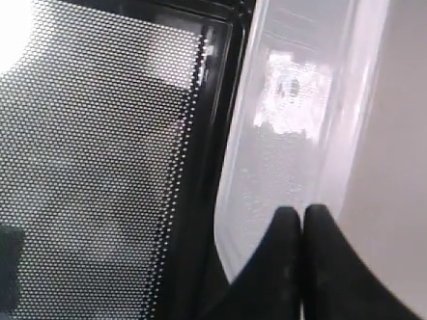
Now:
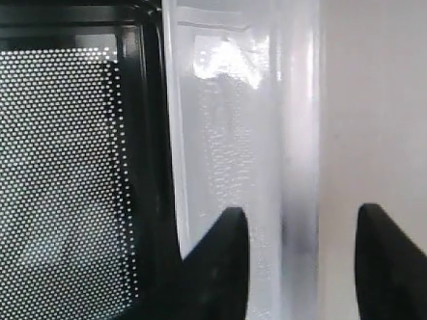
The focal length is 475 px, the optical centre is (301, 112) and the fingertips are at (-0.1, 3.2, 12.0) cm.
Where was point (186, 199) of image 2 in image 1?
[231, 177]
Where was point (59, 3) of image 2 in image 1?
out of view
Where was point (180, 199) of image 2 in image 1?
[224, 178]
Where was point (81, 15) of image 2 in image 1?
[183, 2]
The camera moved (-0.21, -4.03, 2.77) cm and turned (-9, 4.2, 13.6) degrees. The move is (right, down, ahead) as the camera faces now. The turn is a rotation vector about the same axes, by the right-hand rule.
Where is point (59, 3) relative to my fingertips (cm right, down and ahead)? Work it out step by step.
Same point in image 1: out of view, so can't triangulate
Depth ~ 22.6 cm
Right of the camera = (x - centre x) * depth / focal length = (59 - 301) * 22.6 / 475 = -11.5 cm
Down from the camera = (y - centre y) * depth / focal length = (3 - 112) * 22.6 / 475 = -5.2 cm
From the fingertips = (right, down, depth) - fingertips = (-11.5, -5.2, 22.6) - (-0.1, 3.2, 12.0) = (-11.4, -8.4, 10.6) cm
Would the fingertips close on that exact spot? no
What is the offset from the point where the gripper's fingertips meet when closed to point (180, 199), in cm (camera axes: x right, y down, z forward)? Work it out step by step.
Same point in image 1: (224, 178)
Lens distortion: small
With the camera's turn undone = (224, 178) rotated by (9, -4.2, -13.6) degrees = (198, 124)
Shift in y = 124 - 199 = -75 px
Pixels from centre = 124 - 112 = 12 px
Depth = (focal length * move down - pixels from centre * move ahead) / shift = (475 * (-4.03) - 12 * 2.77) / (-75) = (-1914.25 - 33.24) / (-75) = -1947.49 / (-75) = 26.0 cm
Right of the camera = (x - centre x) * depth / focal length = (180 - 301) * 26.0 / 475 = -6.6 cm
Down from the camera = (y - centre y) * depth / focal length = (199 - 112) * 26.0 / 475 = 4.8 cm
From the fingertips = (right, down, depth) - fingertips = (-6.6, 4.8, 26.0) - (-0.1, 3.2, 12.0) = (-6.5, 1.6, 14.0) cm
Would the fingertips close on that exact spot? no
